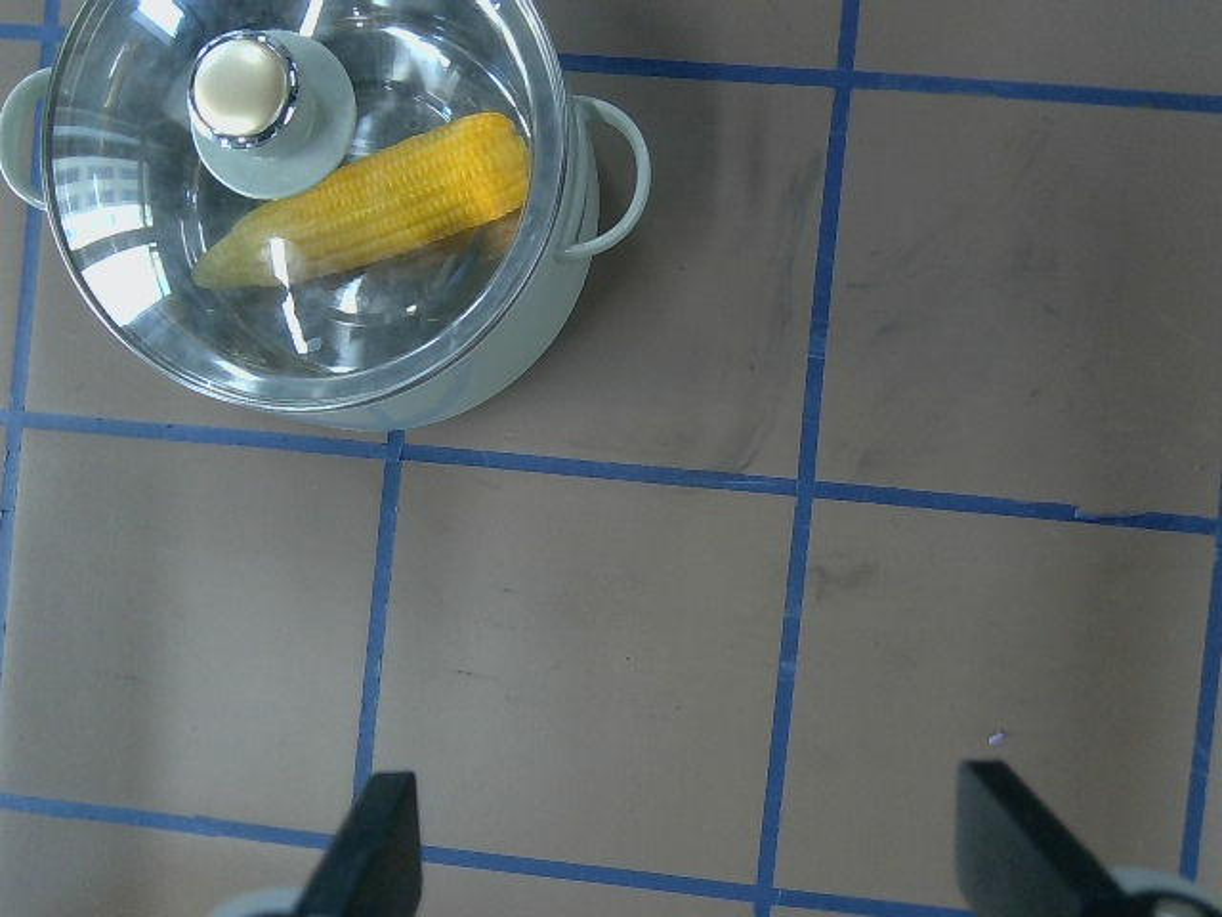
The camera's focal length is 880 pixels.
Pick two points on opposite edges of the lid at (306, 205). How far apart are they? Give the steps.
True size ≈ 23.4 cm
Edge pixels: (48, 205), (558, 205)
Size in the image = 558 - 48 = 510 px
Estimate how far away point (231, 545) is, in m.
0.53
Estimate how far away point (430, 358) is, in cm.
38.7
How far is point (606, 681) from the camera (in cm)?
52.0
